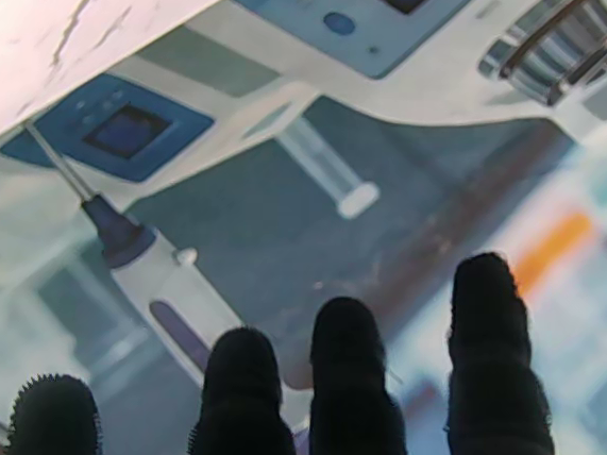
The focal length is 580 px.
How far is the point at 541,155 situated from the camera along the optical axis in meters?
0.537

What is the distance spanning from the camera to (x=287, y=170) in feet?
1.667

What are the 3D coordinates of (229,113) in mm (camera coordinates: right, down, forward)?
(-60, -96, 519)

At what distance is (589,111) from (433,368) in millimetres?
308

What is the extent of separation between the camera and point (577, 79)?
56.5 cm

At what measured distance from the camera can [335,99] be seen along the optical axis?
531 millimetres

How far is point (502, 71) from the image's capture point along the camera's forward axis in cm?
55.8

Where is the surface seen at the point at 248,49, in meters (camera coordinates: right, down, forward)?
(-0.045, -0.155, 0.538)

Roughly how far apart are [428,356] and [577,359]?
142 millimetres

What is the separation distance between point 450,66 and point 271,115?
0.587 ft

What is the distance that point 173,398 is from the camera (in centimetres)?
45.0

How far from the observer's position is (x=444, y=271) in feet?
1.618

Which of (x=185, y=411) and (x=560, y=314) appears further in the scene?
(x=560, y=314)

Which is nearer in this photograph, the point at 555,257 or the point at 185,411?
the point at 185,411

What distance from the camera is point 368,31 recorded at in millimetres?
555

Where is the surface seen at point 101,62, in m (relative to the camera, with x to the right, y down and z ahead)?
(-0.096, -0.080, 0.311)

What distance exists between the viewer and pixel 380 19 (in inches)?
22.05

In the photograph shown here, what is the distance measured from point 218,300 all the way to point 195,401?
3.11 inches

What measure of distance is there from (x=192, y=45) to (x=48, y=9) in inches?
11.83

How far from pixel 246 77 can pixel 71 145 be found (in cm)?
15.1

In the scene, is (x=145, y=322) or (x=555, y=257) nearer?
(x=145, y=322)
